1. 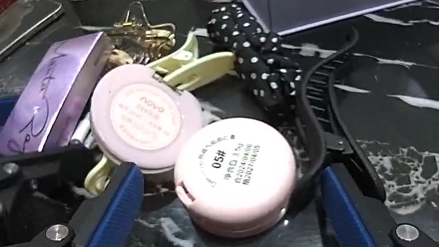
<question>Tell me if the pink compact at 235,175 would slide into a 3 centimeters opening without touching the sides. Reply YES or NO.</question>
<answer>NO</answer>
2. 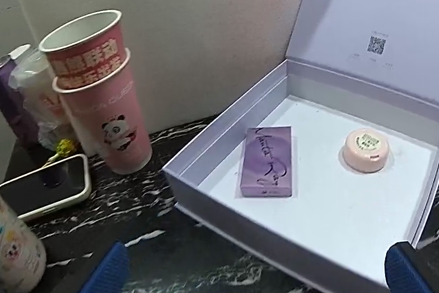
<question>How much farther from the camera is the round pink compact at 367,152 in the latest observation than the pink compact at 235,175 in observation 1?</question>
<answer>20.5 centimeters</answer>
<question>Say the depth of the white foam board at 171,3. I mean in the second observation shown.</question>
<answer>31.9 centimeters</answer>
